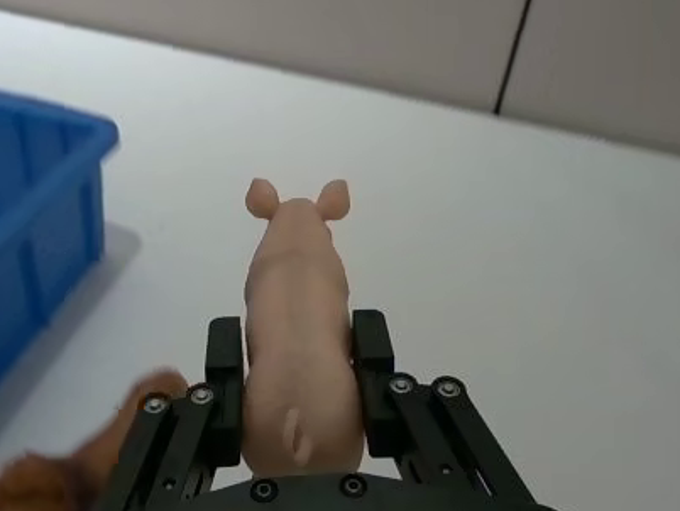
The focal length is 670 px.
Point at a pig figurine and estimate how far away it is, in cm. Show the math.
Pixel: (301, 395)
Edge pixels: (246, 328), (349, 328)
Size in pixels = 349 - 246 = 103 px
Physical size ≈ 2.5 cm
Distance from the camera = focal length * physical size / size in pixels = 670 * 2.5 / 103 = 16.3 cm
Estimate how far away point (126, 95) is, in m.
0.483
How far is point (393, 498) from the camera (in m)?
0.109
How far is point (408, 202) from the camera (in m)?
0.403
